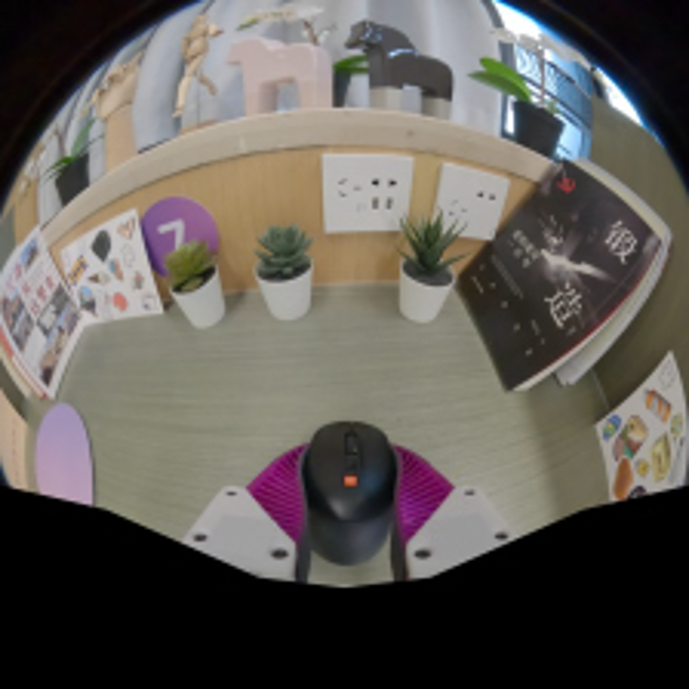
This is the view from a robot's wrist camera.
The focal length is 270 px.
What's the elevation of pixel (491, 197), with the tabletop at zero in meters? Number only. 0.133
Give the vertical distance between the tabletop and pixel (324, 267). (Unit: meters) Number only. 0.026
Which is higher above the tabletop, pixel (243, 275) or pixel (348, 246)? pixel (348, 246)
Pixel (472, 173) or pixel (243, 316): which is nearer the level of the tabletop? pixel (243, 316)
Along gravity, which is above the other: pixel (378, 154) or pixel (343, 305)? pixel (378, 154)
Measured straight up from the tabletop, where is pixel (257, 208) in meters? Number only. 0.110
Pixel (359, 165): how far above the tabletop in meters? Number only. 0.153
